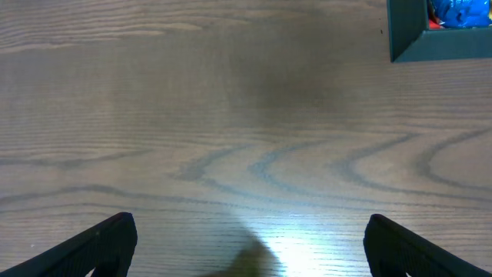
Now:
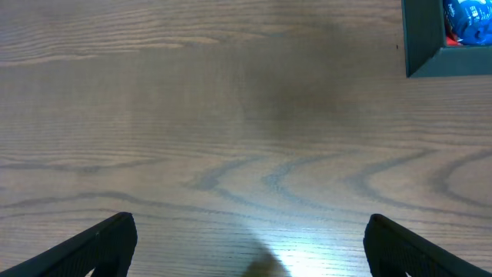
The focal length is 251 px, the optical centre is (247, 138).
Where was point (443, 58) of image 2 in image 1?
[426, 41]
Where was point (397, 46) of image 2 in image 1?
[381, 31]
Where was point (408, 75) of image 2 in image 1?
[392, 60]
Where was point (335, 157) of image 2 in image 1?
[321, 143]
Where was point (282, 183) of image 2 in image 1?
[269, 171]
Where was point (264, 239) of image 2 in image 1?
[252, 227]
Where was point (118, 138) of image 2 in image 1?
[100, 130]
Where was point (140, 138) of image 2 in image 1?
[123, 129]
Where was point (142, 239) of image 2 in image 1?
hidden
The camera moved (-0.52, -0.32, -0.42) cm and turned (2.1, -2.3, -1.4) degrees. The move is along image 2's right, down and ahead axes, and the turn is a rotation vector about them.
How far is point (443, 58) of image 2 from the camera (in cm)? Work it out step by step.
Match in image 1: (426, 41)
Lens distortion: small
Corrected for the turn = (426, 41) rotated by (-2.1, 2.3, 1.4) degrees = (441, 53)
Shift in y = 53 - 58 = -5 px, too small to triangulate
Depth by eye ≈ 27.0 cm
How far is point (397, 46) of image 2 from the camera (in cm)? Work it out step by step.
Match in image 1: (381, 31)
Lens distortion: small
Corrected for the turn = (381, 31) rotated by (-2.1, 2.3, 1.4) degrees = (395, 43)
Shift in y = 43 - 46 = -3 px, too small to triangulate
Depth by eye ≈ 34.1 cm
